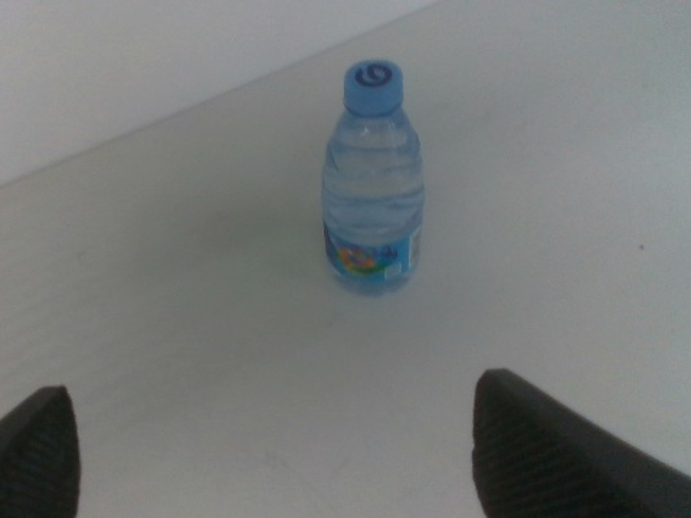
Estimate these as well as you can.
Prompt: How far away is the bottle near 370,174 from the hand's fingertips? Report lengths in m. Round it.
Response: Approximately 0.28 metres.

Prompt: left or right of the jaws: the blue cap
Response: Right.

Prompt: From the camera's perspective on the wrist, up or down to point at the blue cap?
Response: Up.

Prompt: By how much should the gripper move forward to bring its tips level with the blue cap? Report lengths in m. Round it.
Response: Approximately 0.27 metres.

